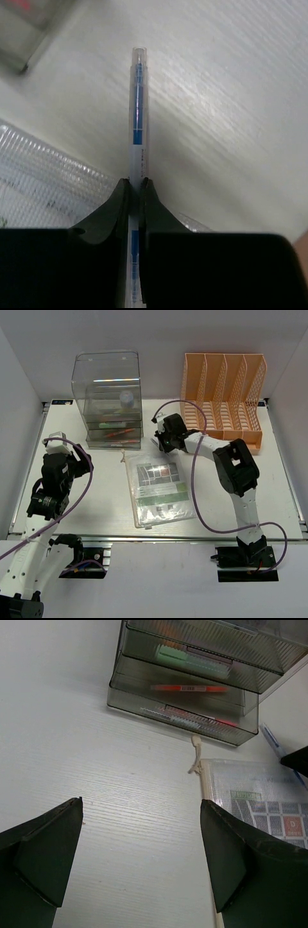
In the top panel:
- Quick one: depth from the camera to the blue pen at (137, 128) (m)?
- 0.145 m from the camera.
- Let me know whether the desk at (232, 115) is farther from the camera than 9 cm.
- Yep.
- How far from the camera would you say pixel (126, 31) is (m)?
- 0.144 m, roughly.
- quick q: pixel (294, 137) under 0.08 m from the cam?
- Nope.
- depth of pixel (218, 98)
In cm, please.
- 14.7 cm.
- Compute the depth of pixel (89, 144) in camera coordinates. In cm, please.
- Its depth is about 15.1 cm.
